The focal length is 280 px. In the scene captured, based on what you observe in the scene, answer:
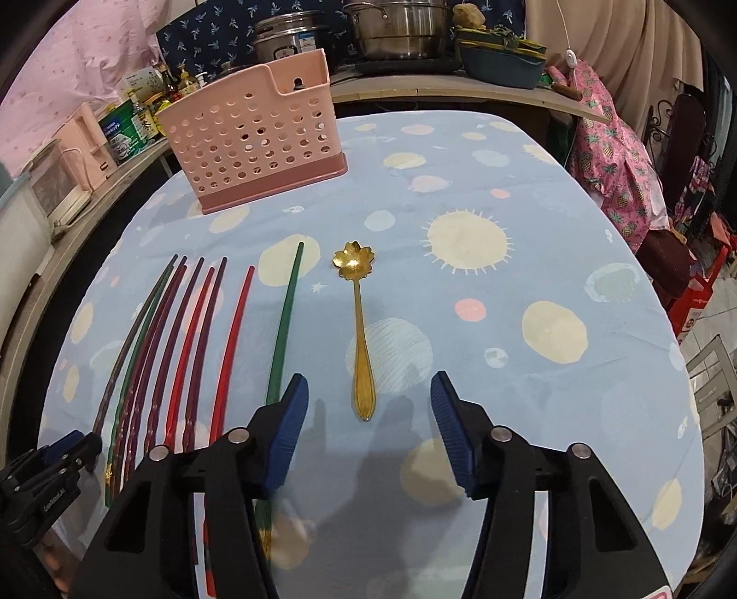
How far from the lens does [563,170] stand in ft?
0.850

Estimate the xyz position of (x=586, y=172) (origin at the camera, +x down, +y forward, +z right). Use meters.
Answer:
(-0.372, 0.542, 0.587)

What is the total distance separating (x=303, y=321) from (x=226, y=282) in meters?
0.086

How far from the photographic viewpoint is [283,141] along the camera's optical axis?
244mm

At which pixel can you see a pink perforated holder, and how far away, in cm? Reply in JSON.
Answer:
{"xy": [251, 134], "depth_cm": 22.7}

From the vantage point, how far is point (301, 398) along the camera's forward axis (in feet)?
0.350

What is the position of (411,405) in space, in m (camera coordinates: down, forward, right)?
(0.049, 0.140, 0.021)

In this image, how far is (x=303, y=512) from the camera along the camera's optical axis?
0.372 feet

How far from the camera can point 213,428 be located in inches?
5.58

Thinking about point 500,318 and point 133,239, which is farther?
point 133,239

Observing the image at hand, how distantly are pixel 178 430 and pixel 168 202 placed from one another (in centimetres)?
37.6

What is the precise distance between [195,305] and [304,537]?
189 mm

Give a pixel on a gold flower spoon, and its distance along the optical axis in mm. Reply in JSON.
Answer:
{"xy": [357, 314], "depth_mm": 177}

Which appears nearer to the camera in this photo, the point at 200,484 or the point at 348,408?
the point at 200,484

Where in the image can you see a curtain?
[621, 41]

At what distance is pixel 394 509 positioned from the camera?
4.33 inches

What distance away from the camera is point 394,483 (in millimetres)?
118

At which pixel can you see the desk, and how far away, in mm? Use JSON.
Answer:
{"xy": [529, 221], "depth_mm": 206}

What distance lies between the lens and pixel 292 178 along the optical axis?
0.911ft

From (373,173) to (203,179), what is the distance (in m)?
0.193

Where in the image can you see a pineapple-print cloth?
(612, 156)

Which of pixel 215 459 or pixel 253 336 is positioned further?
pixel 253 336
